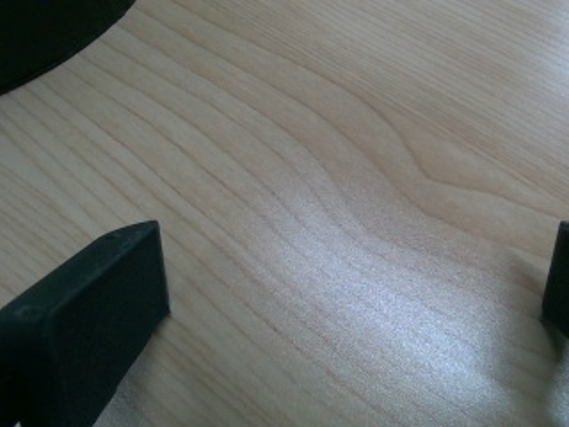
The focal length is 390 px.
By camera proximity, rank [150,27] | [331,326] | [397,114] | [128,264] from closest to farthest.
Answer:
[128,264]
[331,326]
[397,114]
[150,27]

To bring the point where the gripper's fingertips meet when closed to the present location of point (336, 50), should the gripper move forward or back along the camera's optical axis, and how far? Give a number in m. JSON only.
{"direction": "forward", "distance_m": 0.025}

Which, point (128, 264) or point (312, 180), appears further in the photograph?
point (312, 180)

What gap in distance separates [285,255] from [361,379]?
0.037m

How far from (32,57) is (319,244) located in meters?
0.115

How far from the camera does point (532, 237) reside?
101 millimetres

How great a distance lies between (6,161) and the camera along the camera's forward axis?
0.126 meters

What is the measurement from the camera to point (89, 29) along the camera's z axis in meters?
0.144

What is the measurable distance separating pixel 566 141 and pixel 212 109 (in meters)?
0.113

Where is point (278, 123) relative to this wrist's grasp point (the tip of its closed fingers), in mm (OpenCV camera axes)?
(-21, -35, 13)

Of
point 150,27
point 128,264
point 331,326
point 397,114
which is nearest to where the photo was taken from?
point 128,264

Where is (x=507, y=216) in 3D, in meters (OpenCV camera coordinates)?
(0.063, 0.001, 0.104)

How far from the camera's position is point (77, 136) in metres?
0.128

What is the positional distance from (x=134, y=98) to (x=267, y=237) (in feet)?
0.224

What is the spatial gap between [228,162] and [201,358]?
0.056 metres

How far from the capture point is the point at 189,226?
11.1cm

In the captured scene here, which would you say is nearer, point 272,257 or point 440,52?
point 272,257

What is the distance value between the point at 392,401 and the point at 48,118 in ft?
0.438

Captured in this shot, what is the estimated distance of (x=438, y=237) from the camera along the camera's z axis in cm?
10.3

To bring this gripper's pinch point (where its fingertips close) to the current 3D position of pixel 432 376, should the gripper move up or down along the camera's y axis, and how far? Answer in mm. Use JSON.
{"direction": "down", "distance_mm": 32}

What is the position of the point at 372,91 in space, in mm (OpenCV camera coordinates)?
(30, -41, 127)

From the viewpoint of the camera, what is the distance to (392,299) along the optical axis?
0.098m

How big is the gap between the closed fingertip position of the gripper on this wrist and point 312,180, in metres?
0.020

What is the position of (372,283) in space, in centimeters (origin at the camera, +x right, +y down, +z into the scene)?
(2.3, 1.8, 10.0)

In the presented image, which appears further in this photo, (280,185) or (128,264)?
(280,185)

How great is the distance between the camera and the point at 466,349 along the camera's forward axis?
0.091 metres

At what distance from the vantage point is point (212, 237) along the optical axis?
4.31 inches
